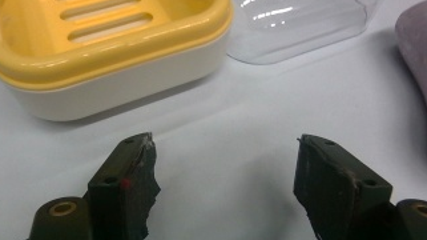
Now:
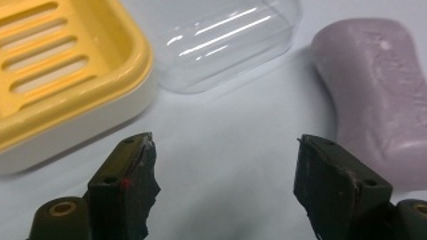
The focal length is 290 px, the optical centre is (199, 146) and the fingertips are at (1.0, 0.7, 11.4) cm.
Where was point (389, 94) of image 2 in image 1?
out of view
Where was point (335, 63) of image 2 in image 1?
out of view
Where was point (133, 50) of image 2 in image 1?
out of view
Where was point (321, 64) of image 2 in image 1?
[409, 43]
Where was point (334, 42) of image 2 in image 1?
out of view
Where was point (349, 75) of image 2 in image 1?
out of view
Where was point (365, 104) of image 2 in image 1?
out of view
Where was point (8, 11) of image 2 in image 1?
out of view
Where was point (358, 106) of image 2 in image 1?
out of view
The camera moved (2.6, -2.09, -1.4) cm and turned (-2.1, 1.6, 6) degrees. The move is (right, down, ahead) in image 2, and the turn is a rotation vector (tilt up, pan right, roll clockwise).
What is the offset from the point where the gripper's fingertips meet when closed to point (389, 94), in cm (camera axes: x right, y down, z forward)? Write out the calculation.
In image 1: out of view, so can't triangulate
Depth ≈ 12.2 cm
Right of the camera = (x - centre x) × depth / focal length = (389 - 199) × 12.2 / 290 = 8.0 cm
Down from the camera = (y - centre y) × depth / focal length = (94 - 146) × 12.2 / 290 = -2.2 cm
Offset = (right, down, depth) - fingertips = (8.0, -2.2, 12.2) - (1.0, 0.7, 11.4) = (7.0, -2.9, 0.8) cm
Between the fingers? no
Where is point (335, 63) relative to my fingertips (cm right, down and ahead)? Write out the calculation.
In image 1: out of view, so can't triangulate
Depth ≈ 14.0 cm
Right of the camera = (x - centre x) × depth / focal length = (335 - 199) × 14.0 / 290 = 6.6 cm
Down from the camera = (y - centre y) × depth / focal length = (63 - 146) × 14.0 / 290 = -4.0 cm
Offset = (right, down, depth) - fingertips = (6.6, -4.0, 14.0) - (1.0, 0.7, 11.4) = (5.6, -4.7, 2.6) cm
Between the fingers? no
